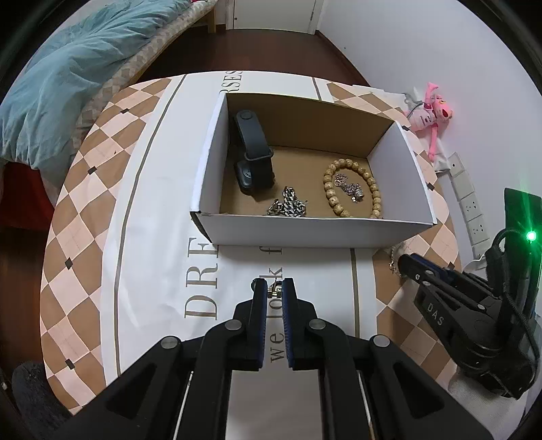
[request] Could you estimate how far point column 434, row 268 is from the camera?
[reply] 151 mm
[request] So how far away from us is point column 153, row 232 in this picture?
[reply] 175 mm
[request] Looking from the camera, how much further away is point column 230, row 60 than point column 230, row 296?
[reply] 881 mm
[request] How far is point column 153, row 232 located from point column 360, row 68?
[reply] 1586 mm
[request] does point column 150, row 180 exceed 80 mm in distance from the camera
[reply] yes
